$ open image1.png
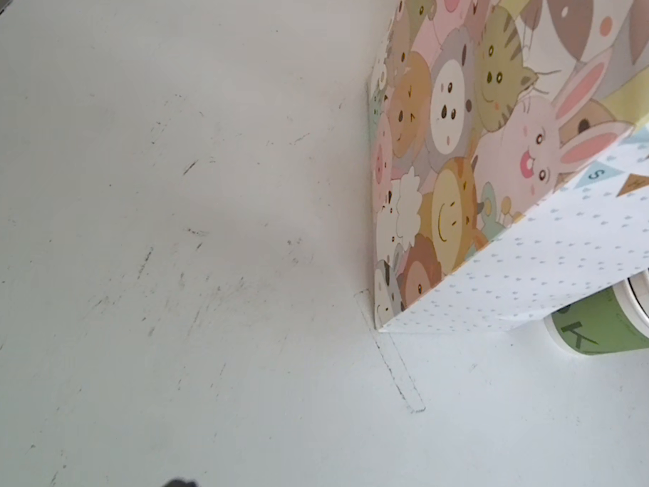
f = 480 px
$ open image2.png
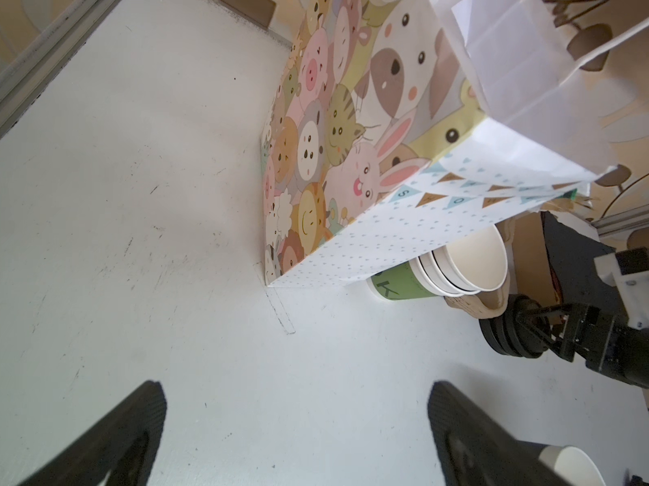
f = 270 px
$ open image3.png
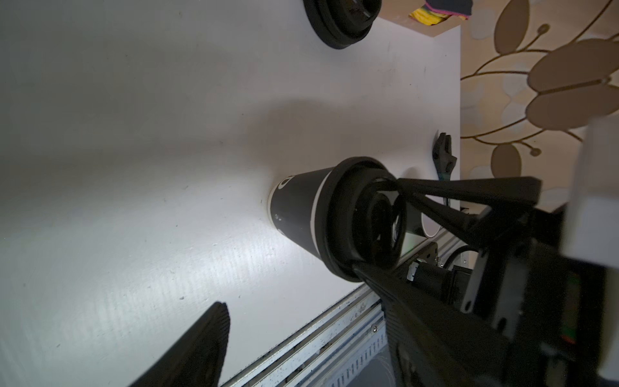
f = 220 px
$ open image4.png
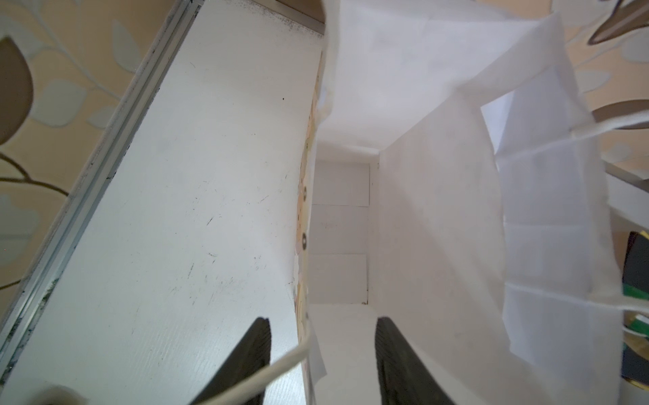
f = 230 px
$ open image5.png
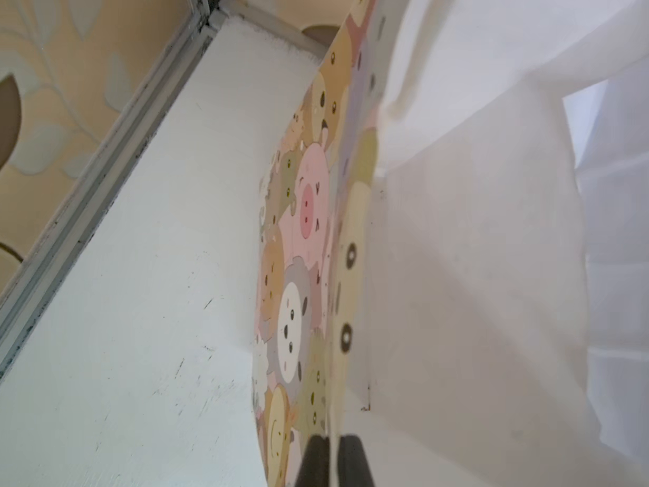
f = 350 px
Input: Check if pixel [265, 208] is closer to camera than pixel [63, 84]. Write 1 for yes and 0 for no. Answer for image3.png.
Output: 0
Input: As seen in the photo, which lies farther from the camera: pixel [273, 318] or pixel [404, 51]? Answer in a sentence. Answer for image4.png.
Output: I'd go with pixel [273, 318].
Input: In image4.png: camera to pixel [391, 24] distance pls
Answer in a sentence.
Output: I'd estimate 129 millimeters.
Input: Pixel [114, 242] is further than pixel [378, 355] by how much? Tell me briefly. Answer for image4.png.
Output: Close to 222 millimeters.
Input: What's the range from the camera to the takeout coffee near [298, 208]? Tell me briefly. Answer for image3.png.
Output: Roughly 168 millimeters from the viewpoint.
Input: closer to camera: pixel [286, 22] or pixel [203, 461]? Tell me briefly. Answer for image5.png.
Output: pixel [203, 461]
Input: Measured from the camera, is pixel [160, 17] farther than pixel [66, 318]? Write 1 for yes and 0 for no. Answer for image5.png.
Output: 1
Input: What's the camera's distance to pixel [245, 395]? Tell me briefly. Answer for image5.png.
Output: 376 millimeters or so.
